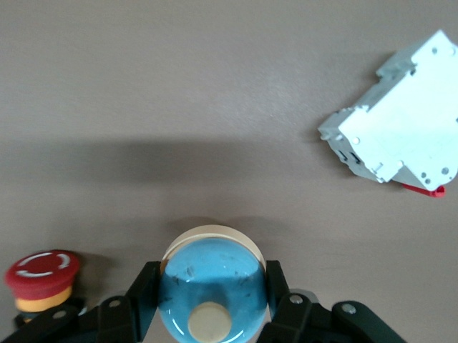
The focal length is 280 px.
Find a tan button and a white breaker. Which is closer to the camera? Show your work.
Tan button: at (209, 321), depth ≈ 12.3 cm
White breaker: at (396, 135), depth ≈ 15.1 cm
Depths: 12.3 < 15.1
Closer: tan button
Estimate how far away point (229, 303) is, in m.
0.13
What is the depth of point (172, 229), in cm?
19.0
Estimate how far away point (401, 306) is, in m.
0.20
